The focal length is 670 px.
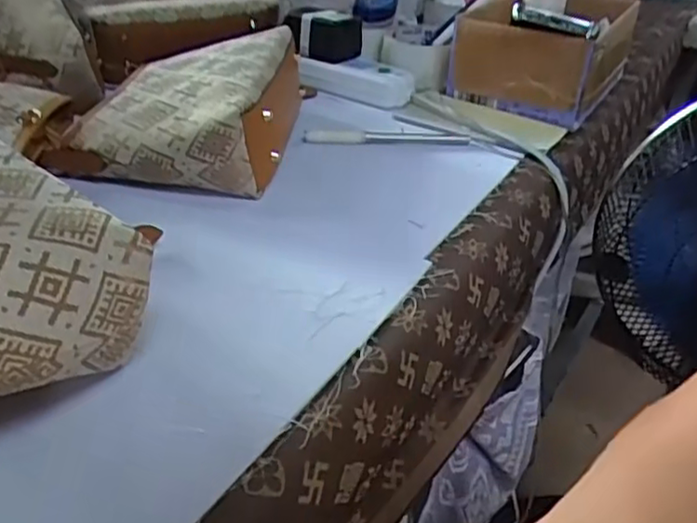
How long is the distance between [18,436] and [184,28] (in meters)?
0.51

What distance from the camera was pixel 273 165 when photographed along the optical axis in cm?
52.4

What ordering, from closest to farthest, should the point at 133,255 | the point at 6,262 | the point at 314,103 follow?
the point at 6,262
the point at 133,255
the point at 314,103

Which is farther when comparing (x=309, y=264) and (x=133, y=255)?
(x=309, y=264)

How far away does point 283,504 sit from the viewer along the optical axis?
30.5 cm

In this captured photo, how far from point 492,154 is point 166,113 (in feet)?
0.90

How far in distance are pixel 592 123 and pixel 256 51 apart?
1.097ft

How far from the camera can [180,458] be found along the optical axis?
0.31m

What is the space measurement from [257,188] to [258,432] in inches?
9.02

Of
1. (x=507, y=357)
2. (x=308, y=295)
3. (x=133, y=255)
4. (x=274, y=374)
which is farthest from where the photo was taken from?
(x=507, y=357)

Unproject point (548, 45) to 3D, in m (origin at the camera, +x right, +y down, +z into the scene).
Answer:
(0.184, -0.199, 0.616)

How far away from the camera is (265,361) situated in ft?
1.19

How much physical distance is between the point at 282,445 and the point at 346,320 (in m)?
0.10

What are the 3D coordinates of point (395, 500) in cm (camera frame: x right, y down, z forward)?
(3.0, 15.2, 42.7)

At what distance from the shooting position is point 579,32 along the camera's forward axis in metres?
0.58

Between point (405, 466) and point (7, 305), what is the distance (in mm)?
271

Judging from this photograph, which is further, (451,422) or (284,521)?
(451,422)

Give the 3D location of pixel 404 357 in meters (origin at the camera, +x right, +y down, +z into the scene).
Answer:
(0.032, 0.055, 0.383)

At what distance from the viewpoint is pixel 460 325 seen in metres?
0.44

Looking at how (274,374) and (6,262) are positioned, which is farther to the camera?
(274,374)

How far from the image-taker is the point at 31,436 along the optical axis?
0.32 meters

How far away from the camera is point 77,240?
30.6 cm

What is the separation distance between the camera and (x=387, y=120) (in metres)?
0.67
